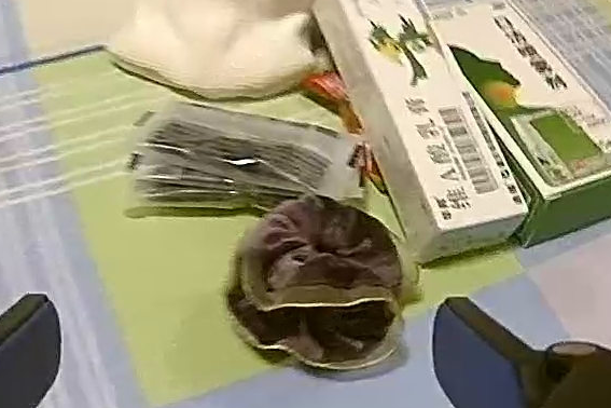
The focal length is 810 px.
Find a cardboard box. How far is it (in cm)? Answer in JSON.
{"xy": [446, 175], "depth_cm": 28.1}
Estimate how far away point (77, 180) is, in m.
0.310
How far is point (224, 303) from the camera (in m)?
0.274
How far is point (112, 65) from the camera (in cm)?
35.7
